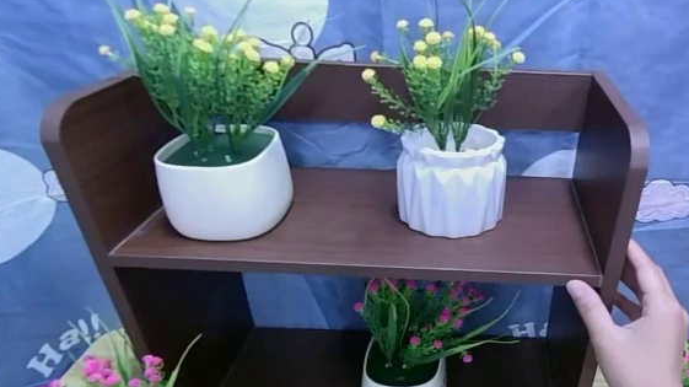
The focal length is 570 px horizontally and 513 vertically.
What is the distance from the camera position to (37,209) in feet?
2.237

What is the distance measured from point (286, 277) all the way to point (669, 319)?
0.480m

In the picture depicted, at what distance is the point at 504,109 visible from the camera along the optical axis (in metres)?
0.566

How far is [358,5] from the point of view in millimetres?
560

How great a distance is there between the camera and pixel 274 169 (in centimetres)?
49.5

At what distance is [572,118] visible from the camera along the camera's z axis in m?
0.529

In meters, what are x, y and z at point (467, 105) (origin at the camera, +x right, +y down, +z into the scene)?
(0.096, -0.077, 0.453)

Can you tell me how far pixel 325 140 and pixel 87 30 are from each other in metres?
0.225

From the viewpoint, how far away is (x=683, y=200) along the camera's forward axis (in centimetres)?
57.8

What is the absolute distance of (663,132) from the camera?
56.0 cm

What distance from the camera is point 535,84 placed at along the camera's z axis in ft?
1.738

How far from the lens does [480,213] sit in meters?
0.461

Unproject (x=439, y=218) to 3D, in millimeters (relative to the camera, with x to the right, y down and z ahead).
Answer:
(76, 21, 463)

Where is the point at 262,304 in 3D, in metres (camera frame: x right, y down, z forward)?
(-0.103, 0.157, 0.746)
